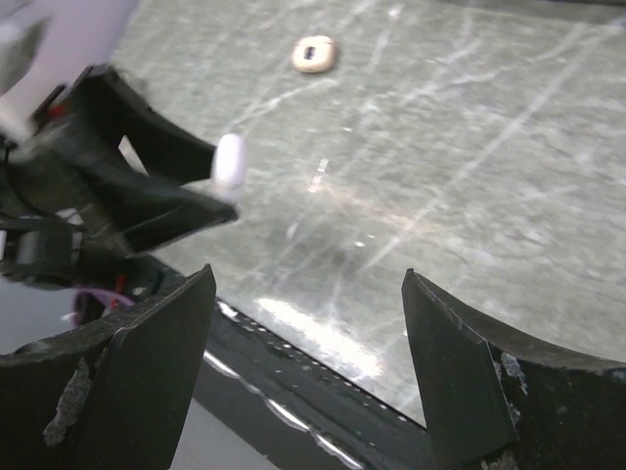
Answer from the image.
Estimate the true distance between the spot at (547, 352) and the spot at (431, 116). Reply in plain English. A straight line from the spot at (547, 352) to the spot at (431, 116) would be 392 millimetres long.
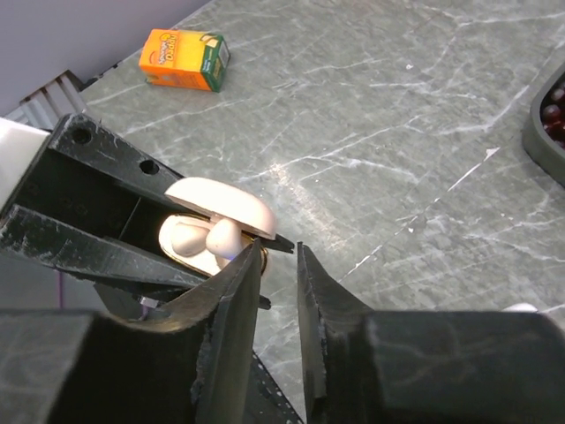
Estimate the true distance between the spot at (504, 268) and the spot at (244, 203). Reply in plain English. A straight line from the spot at (504, 268) to the spot at (244, 203) would be 414 millimetres long.
